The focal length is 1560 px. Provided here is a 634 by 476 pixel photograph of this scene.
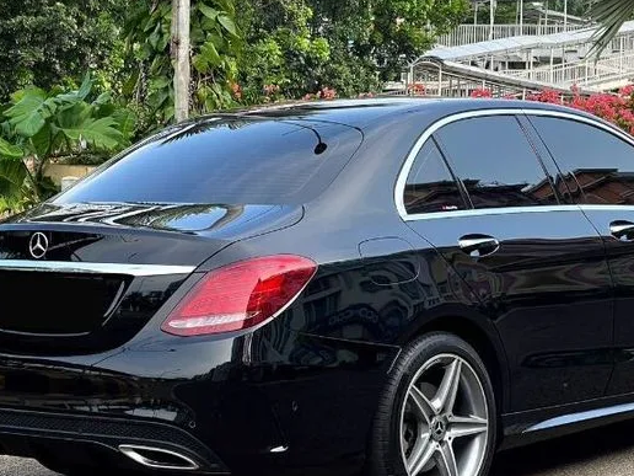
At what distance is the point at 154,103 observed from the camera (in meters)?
14.0

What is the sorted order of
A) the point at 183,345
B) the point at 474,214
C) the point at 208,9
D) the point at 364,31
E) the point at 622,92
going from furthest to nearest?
the point at 364,31 → the point at 622,92 → the point at 208,9 → the point at 474,214 → the point at 183,345

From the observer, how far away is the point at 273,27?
170ft

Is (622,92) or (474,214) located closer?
(474,214)

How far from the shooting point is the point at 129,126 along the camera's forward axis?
1379 centimetres

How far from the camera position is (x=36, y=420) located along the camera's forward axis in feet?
17.0

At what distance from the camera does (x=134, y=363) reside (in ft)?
16.5

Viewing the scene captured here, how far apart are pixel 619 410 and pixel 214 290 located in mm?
2175

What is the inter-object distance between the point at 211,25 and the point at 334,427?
9.10 m

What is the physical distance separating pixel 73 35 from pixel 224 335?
97.3 feet

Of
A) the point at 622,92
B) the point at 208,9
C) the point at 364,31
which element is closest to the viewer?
the point at 208,9

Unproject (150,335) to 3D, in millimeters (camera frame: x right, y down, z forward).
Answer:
(-535, 312, 5048)

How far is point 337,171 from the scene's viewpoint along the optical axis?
5.64 meters

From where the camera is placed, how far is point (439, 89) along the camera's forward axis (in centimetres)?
4360

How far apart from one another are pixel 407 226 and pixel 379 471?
89cm

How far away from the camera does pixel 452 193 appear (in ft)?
19.5

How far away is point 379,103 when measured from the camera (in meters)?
6.30

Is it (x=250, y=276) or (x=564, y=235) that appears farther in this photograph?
(x=564, y=235)

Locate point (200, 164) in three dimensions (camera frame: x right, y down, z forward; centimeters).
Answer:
(-44, -28, 595)

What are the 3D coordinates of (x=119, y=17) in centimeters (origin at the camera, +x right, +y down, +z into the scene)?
(-498, -556, 3953)

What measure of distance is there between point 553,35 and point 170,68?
189 ft

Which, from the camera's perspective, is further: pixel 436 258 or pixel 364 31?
pixel 364 31

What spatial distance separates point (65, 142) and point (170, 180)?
828 cm
